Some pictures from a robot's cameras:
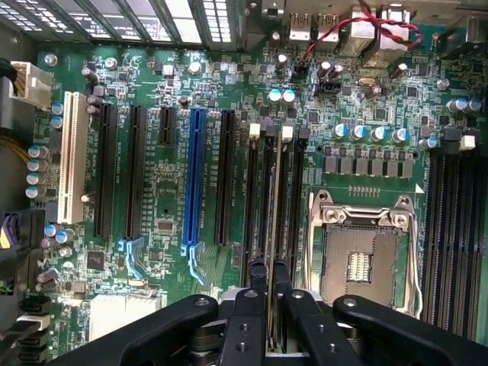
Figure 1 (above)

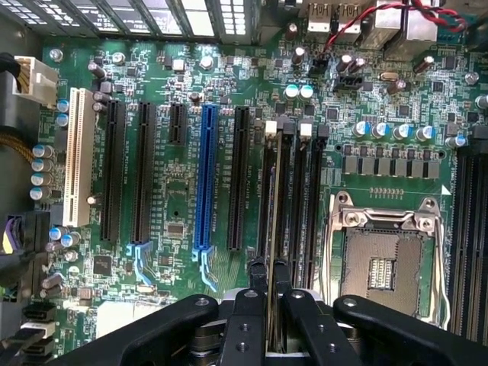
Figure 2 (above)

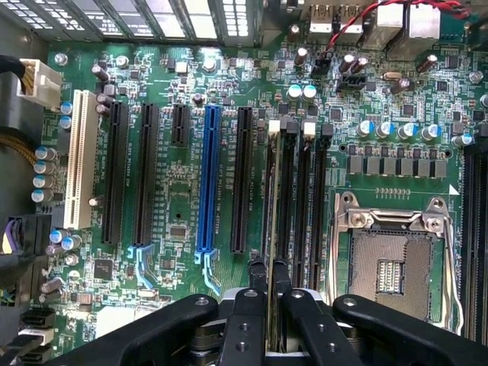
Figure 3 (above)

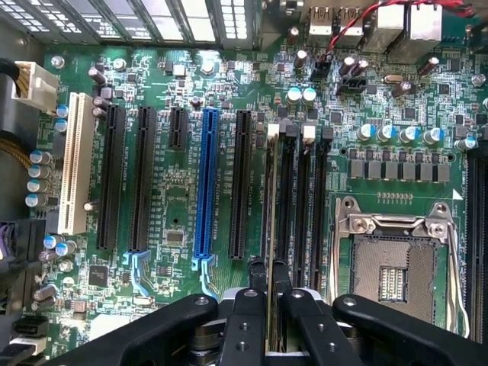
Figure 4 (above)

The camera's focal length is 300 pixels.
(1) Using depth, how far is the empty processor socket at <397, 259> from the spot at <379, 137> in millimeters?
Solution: 75 millimeters
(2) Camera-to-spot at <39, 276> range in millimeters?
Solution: 188 millimeters
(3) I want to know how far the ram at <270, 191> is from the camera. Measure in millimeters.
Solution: 185 millimeters
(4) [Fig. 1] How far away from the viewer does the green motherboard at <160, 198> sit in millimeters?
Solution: 207 millimeters
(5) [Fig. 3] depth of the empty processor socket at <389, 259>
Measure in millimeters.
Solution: 186 millimeters
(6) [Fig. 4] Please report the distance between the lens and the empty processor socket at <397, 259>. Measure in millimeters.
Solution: 180 millimeters
